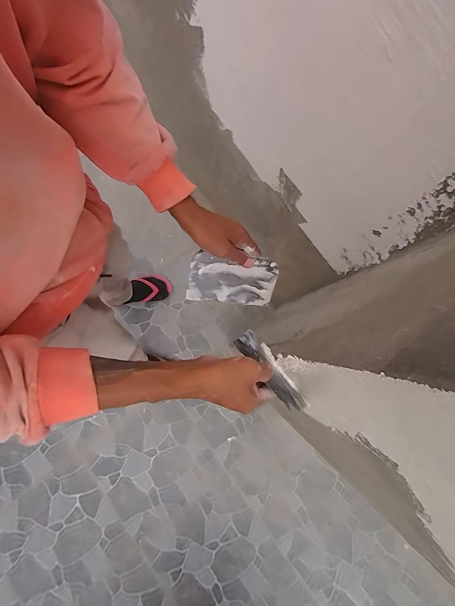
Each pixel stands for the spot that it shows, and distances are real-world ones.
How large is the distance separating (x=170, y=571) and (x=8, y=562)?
56.4 cm

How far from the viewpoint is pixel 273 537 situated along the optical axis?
1.26 m

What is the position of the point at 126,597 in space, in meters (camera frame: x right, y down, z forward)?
(-0.344, 1.001, 1.215)

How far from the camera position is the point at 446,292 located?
23.7 cm

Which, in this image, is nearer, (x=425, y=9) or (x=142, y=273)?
(x=425, y=9)

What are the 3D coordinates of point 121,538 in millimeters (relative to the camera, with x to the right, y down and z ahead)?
(-371, 823, 1233)

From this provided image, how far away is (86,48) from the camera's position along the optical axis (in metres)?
0.30

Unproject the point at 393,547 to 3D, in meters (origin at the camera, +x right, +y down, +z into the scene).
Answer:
(0.612, 0.889, 1.267)

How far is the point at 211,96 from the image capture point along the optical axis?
0.66 m

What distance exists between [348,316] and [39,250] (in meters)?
0.37

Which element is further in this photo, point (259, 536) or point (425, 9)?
point (259, 536)

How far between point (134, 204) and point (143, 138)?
1002mm

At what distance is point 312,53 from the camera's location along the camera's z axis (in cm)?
38.3

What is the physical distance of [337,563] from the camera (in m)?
1.24

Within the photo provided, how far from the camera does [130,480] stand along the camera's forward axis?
1.26m

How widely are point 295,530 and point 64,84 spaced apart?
1.46 m

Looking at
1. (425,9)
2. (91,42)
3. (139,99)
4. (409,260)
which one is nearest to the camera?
(425,9)

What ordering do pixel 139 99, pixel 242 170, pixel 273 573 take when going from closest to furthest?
pixel 139 99 → pixel 242 170 → pixel 273 573

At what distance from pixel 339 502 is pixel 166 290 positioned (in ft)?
3.37

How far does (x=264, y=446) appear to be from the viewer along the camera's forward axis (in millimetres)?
1284

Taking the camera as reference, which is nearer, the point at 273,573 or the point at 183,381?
the point at 183,381

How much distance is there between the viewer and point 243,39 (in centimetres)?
45.9

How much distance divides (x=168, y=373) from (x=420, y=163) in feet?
1.25
